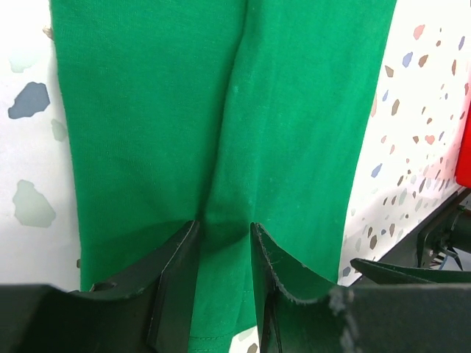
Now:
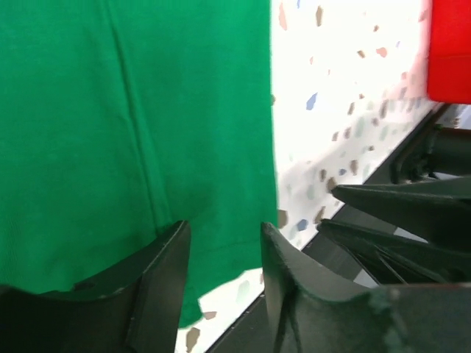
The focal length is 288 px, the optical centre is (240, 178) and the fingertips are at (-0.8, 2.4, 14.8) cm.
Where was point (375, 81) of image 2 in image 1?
[421, 161]
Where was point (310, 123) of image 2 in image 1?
[371, 188]
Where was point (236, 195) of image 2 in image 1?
[316, 236]
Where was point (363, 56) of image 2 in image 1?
[417, 141]
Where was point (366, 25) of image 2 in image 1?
[423, 117]
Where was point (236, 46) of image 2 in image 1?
[346, 124]
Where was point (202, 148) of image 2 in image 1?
[306, 195]
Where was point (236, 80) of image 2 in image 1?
[340, 148]
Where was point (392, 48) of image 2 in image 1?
[438, 137]
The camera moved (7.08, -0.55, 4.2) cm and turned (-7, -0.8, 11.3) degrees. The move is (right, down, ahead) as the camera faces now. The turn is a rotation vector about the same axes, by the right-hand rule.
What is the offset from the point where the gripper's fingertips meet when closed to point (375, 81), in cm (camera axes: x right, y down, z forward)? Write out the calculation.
Same point in image 1: (421, 161)
Lens distortion: small
With the camera's turn undone = (421, 161) rotated by (7, 0.8, -11.3) degrees = (420, 88)
Parallax in x = 420 − 375 = 45 px
Pixels from centre = 420 − 240 = 180 px
Depth = (focal length × move right − pixels from centre × move ahead) ÷ parallax = (288 × 7.08 − 180 × 4.2) ÷ 45 = (2039.04 − 756) ÷ 45 = 1283.04 ÷ 45 = 28.5 cm
Right of the camera ≈ 13.5 cm
Down from the camera ≈ -9.7 cm
Offset = (right, down, depth) − fingertips = (13.5, -9.7, 28.5) − (-0.8, 2.4, 14.8) = (14.3, -12.1, 13.7) cm
Between the fingers? no
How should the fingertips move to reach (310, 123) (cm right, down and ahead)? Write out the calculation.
Same point in image 1: (371, 188)
Lens distortion: small
With the camera's turn undone = (371, 188) rotated by (7, 0.8, -11.3) degrees = (373, 126)
Parallax in x = 373 − 310 = 63 px
Pixels from centre = 373 − 240 = 133 px
Depth = (focal length × move right − pixels from centre × move ahead) ÷ parallax = (288 × 7.08 − 133 × 4.2) ÷ 63 = (2039.04 − 558.6) ÷ 63 = 1480.44 ÷ 63 = 23.5 cm
Right of the camera = (x − centre x) × depth ÷ focal length = (310 − 240) × 23.5 ÷ 288 = 5.7 cm
Down from the camera = (y − centre y) × depth ÷ focal length = (123 − 178) × 23.5 ÷ 288 = -4.5 cm
Offset = (right, down, depth) − fingertips = (5.7, -4.5, 23.5) − (-0.8, 2.4, 14.8) = (6.5, -6.9, 8.7) cm
Between the fingers? no
